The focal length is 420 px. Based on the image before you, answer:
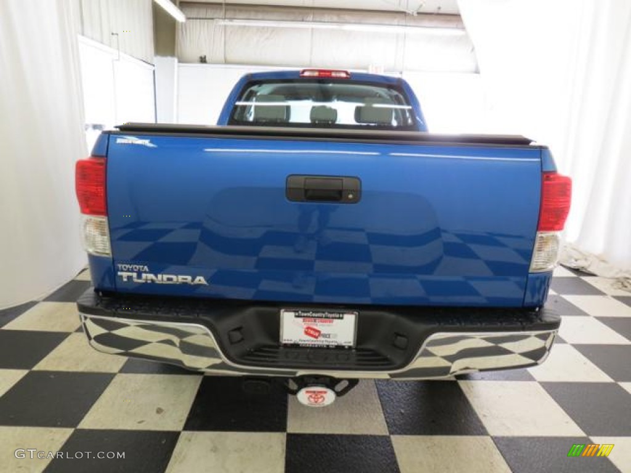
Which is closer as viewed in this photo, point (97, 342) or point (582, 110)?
point (97, 342)

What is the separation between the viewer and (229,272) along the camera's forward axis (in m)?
1.32

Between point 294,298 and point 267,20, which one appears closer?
point 294,298

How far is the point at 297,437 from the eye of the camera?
5.29ft

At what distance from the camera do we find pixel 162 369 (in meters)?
2.04

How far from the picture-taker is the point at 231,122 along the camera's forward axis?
2.75m

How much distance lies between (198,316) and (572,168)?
4258mm

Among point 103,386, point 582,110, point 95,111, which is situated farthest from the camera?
point 95,111

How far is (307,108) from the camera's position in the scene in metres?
2.81

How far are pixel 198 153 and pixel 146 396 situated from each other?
1165 millimetres

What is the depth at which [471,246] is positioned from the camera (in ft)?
4.19

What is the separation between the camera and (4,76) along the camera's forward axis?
2.39 metres

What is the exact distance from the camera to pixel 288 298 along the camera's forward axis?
134 cm

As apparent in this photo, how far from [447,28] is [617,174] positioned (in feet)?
20.5

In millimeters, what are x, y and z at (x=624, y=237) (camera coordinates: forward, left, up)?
(3688, -2695, -8)

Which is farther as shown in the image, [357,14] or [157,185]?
[357,14]

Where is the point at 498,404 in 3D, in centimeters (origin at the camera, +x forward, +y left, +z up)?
(189, -82, -75)

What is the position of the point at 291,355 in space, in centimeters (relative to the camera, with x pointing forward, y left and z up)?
(132, 8, -37)

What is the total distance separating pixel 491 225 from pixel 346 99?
1816 mm

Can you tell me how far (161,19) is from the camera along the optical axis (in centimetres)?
968

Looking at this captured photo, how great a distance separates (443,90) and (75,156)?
8907 mm

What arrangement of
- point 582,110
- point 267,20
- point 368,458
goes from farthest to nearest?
point 267,20
point 582,110
point 368,458

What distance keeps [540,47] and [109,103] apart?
20.5 ft
